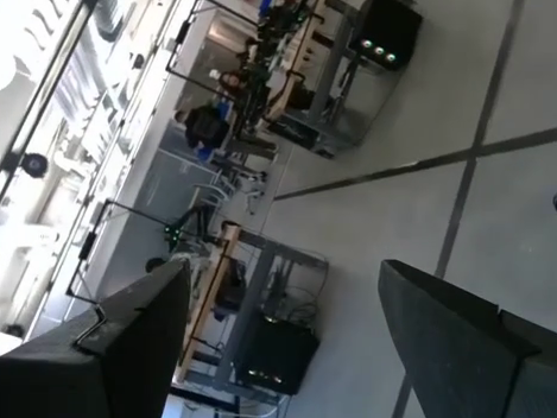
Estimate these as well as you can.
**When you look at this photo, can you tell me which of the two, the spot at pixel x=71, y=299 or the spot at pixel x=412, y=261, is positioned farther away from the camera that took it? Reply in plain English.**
the spot at pixel x=71, y=299

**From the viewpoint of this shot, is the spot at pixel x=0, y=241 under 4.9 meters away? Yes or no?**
Yes.

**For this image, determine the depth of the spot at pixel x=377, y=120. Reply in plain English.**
It's roughly 3.61 meters from the lens.

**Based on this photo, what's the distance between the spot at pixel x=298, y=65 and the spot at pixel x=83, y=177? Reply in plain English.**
About 2.30 meters apart.

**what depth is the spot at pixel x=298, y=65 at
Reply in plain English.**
Estimated at 3.50 meters.

